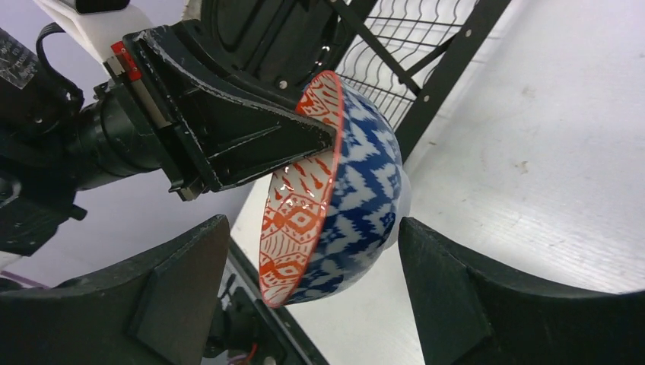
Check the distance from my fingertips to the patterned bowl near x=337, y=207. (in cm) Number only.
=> 3.6
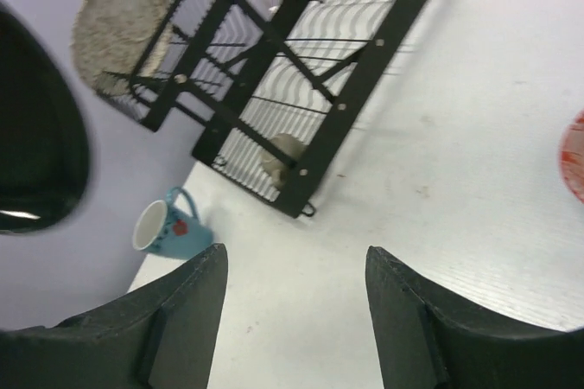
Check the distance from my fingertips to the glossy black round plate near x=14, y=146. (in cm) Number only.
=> 16.4
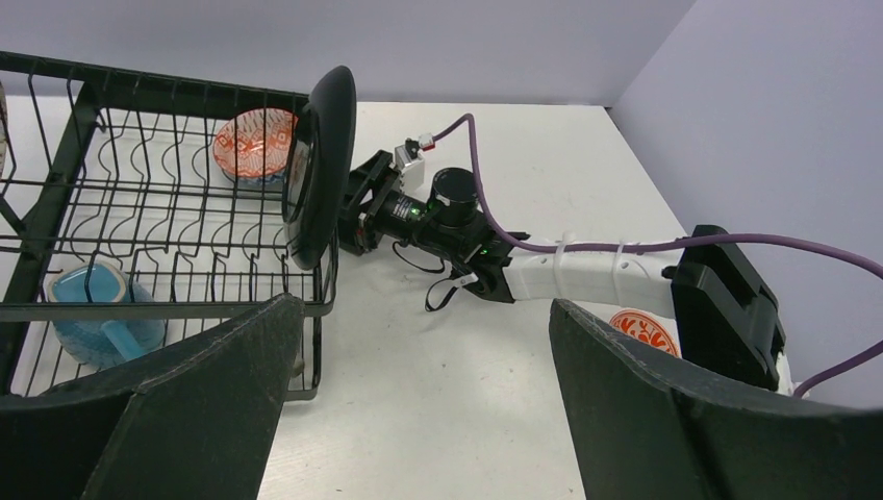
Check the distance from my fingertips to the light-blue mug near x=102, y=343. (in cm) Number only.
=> 40.3
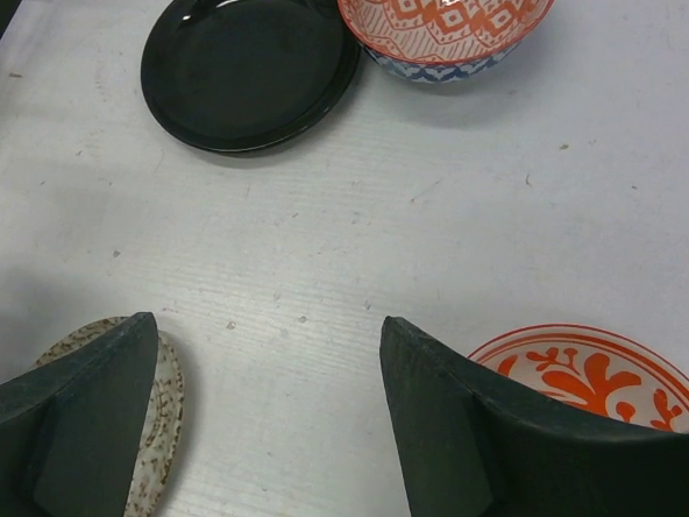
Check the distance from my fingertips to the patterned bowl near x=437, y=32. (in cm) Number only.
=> 25.8
